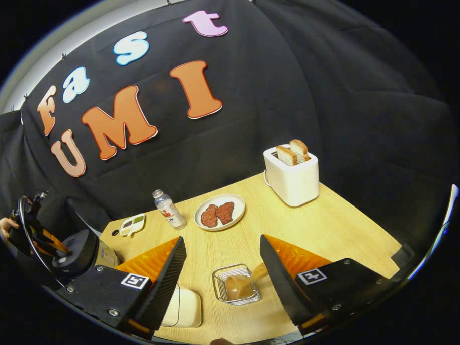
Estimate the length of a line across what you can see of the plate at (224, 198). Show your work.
Physical span ~ 20.2 cm
Edge pixels: (194, 221), (244, 204)
Apparent span = sqrt((244 - 194)**2 + (221 - 204)**2) = 53 px
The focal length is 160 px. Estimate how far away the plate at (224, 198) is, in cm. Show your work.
Depth = focal length * physical span / apparent span = 160 * 20.2 / 53 = 61.0 cm
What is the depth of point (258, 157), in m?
0.803
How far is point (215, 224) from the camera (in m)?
0.531
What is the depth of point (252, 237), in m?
0.432
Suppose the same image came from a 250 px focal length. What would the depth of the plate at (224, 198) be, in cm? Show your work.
Depth = focal length * physical span / apparent span = 250 * 20.2 / 53 = 95.3 cm
